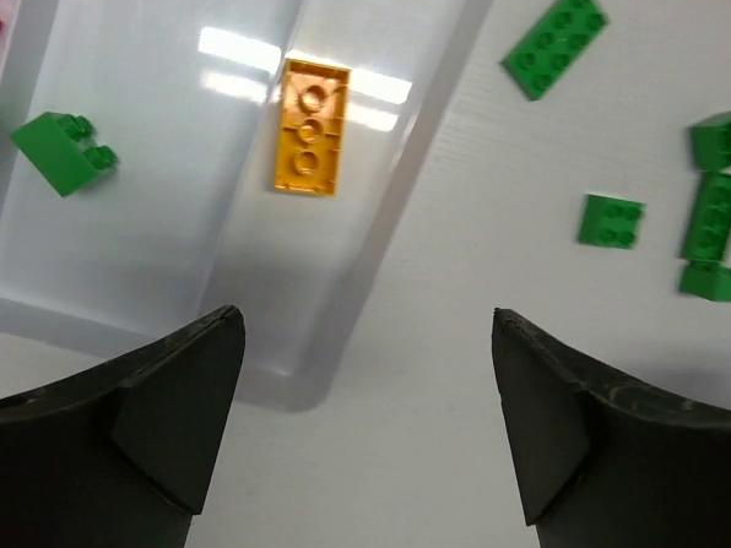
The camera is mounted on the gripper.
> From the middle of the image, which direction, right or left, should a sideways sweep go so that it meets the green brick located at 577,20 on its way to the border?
right
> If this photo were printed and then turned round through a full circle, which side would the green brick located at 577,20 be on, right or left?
right
